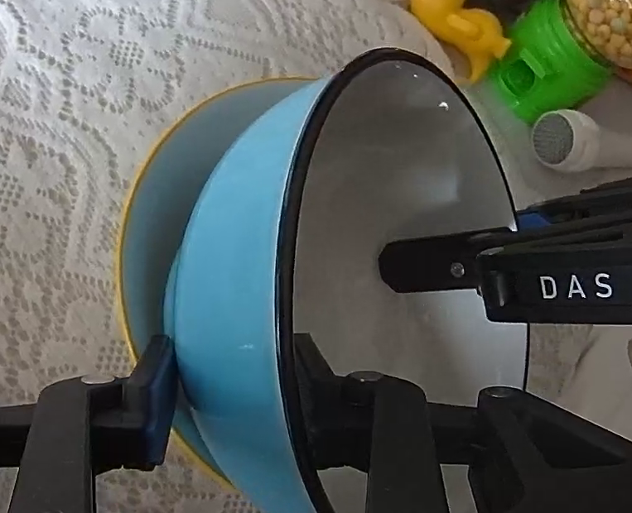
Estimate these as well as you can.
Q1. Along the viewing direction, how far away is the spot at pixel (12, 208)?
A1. About 221 mm

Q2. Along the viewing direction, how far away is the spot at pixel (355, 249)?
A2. About 199 mm

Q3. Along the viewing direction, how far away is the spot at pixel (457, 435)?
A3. About 99 mm

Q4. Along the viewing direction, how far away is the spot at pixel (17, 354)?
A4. About 207 mm

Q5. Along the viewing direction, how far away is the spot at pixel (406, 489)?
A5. About 74 mm

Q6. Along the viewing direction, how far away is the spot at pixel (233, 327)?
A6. About 117 mm

